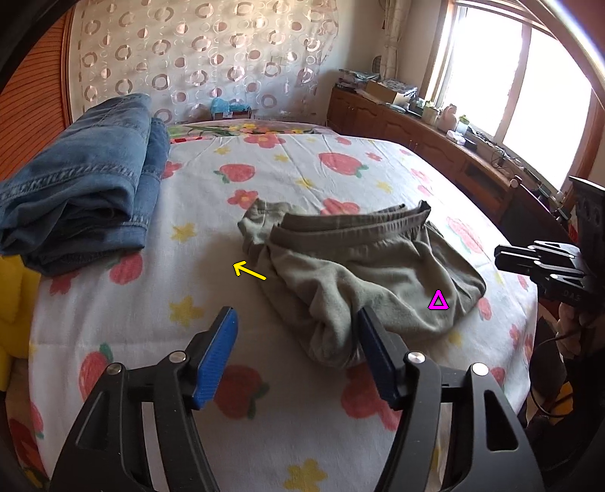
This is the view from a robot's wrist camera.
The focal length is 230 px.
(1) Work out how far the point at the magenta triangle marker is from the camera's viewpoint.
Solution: 159 millimetres.
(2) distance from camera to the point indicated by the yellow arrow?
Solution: 178 millimetres.
